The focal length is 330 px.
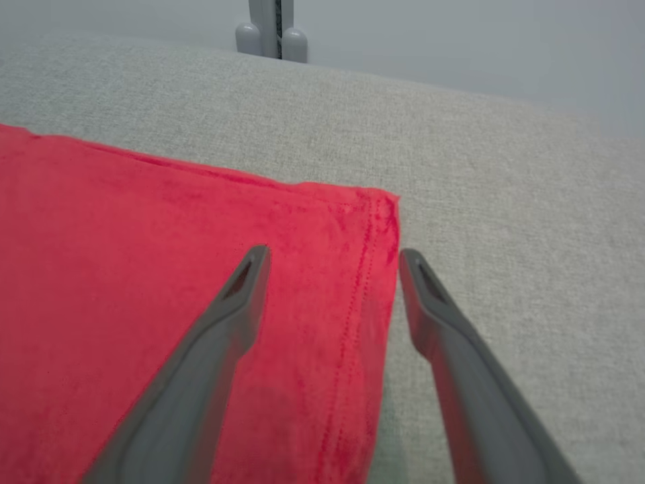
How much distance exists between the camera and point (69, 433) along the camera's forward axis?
109mm

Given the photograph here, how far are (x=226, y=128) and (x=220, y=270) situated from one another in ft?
0.31

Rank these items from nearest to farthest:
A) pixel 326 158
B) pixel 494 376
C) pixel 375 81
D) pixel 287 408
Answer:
pixel 494 376 → pixel 287 408 → pixel 326 158 → pixel 375 81

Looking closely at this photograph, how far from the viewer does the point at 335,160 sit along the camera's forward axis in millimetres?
185

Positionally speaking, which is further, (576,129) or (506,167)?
(576,129)

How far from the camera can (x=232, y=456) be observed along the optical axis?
10.9 cm

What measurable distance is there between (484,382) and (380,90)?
0.731ft

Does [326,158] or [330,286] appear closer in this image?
[330,286]

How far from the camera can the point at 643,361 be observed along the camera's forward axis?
0.455 feet

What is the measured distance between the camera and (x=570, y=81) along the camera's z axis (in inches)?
18.31

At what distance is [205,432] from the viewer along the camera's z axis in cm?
6.3

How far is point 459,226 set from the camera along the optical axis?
0.17 metres

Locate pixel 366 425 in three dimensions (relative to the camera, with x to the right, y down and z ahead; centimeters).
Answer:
(1.6, 6.5, 11.6)

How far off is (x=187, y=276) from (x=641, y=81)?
655 mm

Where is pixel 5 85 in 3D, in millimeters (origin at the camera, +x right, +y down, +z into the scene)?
(-198, -97, 203)

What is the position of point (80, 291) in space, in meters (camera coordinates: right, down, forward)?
(-0.096, 0.020, 0.133)

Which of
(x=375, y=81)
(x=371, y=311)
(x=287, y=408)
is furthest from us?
(x=375, y=81)

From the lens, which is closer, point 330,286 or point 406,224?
point 330,286

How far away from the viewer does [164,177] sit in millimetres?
167

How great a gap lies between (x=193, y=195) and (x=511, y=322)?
0.16 metres

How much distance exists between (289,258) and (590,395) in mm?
140

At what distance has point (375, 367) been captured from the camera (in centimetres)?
12.7

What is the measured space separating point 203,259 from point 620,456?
0.19 m
